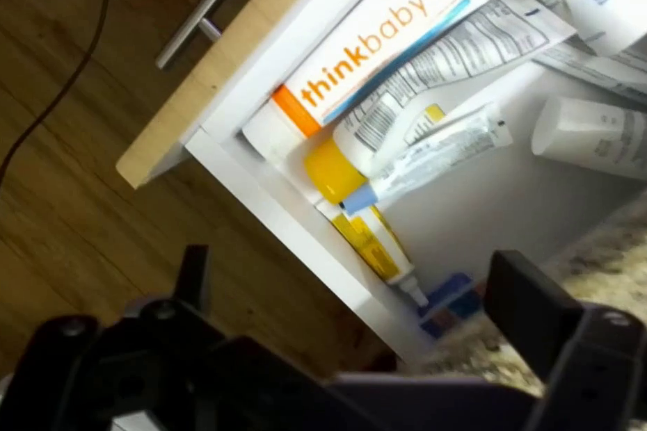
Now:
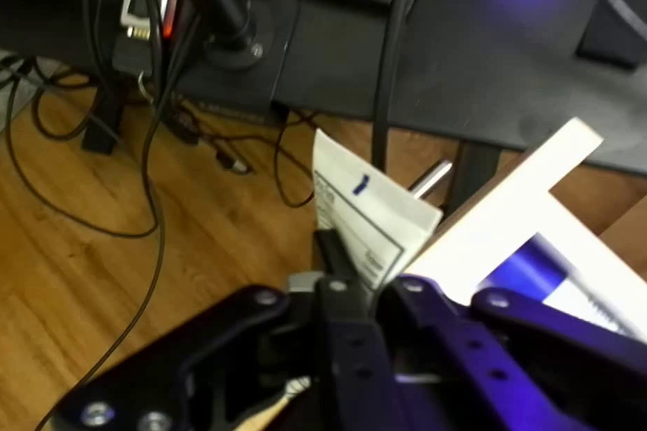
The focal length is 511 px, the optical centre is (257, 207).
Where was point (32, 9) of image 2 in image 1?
out of view
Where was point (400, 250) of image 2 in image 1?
moved
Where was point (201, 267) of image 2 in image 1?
hidden
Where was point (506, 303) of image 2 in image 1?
on the gripper
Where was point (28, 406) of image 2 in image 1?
[34, 188]
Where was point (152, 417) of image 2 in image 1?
on the gripper
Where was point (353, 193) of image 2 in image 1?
moved
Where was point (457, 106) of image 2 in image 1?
out of view
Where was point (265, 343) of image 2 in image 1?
on the gripper
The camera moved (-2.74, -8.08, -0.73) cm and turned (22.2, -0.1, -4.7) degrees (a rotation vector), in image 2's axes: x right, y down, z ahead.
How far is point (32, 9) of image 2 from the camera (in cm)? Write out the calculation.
In image 1: out of view, so can't triangulate
Depth by eye ~ 44.1 cm
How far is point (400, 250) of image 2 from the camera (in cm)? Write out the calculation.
In image 1: it moved, so can't triangulate
Depth by eye ~ 12.9 cm
